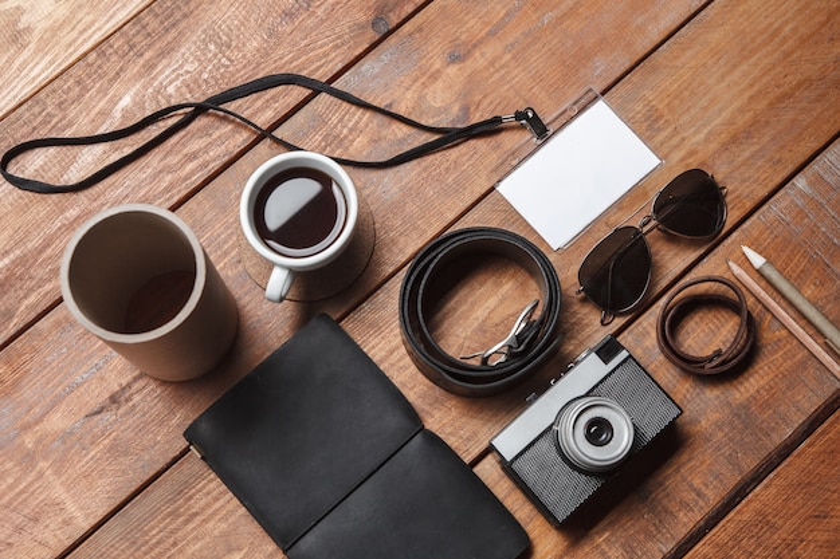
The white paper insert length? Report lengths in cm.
Approx. 9.8 cm.

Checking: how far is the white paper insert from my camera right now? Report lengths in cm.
Approx. 103.5 cm.

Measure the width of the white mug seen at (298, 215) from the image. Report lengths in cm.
Approx. 7.8 cm.

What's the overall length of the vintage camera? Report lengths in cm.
Approx. 11.4 cm.

